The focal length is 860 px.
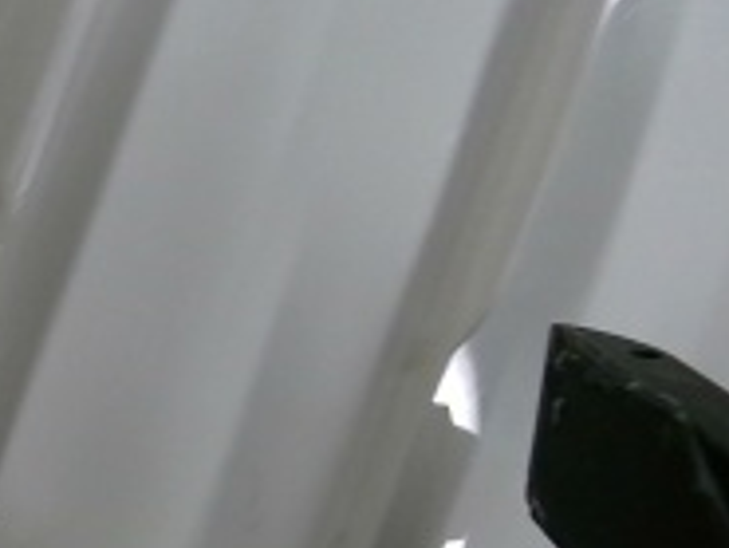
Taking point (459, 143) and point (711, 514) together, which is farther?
point (459, 143)

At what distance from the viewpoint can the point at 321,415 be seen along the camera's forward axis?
255 mm

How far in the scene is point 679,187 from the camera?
0.270m

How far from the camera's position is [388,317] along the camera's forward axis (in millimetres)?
259

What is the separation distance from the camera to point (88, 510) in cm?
24.2

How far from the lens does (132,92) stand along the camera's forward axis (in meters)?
0.256

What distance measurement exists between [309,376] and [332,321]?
1.8 centimetres

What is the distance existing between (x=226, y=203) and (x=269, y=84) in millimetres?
38

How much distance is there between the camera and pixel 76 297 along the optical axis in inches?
9.78

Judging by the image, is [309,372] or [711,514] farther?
[309,372]

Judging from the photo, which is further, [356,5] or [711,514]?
[356,5]

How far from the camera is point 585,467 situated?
105 millimetres

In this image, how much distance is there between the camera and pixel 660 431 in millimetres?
92

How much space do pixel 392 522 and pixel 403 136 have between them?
0.114 metres

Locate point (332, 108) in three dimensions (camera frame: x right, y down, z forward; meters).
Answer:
(-0.011, -0.049, 0.263)

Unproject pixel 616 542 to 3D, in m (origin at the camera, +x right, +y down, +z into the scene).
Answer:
(0.026, 0.029, 0.097)

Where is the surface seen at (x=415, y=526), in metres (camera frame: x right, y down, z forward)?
(0.014, 0.074, 0.253)

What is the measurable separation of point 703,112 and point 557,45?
1.77 inches

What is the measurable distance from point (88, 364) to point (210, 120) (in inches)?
3.25

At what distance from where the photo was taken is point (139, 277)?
0.827 feet
